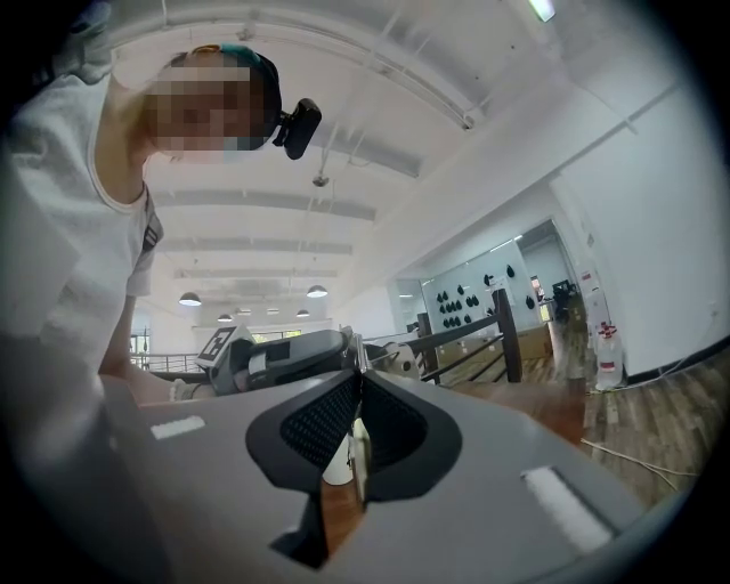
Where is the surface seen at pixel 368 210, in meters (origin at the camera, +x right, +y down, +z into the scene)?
(0.149, -1.720, 3.685)

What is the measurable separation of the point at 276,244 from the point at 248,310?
3.482 metres

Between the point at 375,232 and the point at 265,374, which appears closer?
the point at 265,374

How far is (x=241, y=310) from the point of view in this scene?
5.889 meters

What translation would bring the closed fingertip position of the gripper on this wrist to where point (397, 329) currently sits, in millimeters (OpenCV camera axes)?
(799, 893, 3683)

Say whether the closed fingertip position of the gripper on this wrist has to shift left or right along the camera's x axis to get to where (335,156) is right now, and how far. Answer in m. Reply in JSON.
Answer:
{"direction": "left", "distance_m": 0.377}

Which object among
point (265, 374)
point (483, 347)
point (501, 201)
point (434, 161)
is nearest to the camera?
point (265, 374)

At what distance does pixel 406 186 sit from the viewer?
2929 millimetres

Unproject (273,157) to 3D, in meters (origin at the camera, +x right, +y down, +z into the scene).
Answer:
(-1.373, -1.992, 2.123)

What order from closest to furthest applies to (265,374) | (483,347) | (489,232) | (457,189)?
(265,374), (483,347), (457,189), (489,232)

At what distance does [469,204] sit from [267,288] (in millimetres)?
6363

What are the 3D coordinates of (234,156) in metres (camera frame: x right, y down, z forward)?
(-1.964, -2.004, 1.907)

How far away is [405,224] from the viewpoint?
3.103 metres

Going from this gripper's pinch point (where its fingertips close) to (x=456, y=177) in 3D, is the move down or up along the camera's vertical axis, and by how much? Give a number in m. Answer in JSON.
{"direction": "up", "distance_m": 1.613}

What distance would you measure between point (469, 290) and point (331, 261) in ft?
13.033

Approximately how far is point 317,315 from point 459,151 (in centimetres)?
653.7

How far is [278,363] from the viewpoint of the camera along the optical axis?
14.7 cm

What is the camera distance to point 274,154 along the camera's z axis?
2066 mm

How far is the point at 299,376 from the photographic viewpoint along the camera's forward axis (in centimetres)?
15.1

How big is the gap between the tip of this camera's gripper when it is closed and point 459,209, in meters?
2.615

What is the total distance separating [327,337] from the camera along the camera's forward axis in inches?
6.51

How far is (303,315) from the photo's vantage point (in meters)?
6.410

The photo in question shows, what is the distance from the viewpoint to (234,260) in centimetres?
428.6

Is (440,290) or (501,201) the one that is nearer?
(501,201)

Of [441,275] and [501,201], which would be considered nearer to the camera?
[501,201]

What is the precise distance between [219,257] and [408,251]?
4.876 metres

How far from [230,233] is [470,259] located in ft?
18.905
